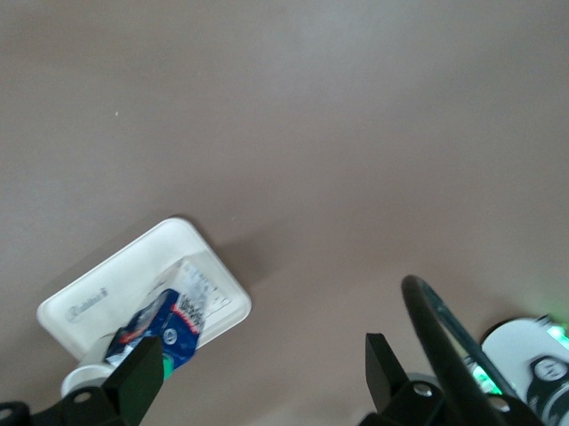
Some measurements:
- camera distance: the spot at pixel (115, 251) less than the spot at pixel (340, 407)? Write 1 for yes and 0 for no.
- 1
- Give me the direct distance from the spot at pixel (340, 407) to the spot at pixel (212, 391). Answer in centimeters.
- 25.9 cm
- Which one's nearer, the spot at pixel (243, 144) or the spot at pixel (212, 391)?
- The spot at pixel (243, 144)
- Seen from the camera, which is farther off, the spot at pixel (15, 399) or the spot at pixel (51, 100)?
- The spot at pixel (15, 399)
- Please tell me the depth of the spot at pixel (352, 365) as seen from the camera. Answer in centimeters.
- 66.2 cm
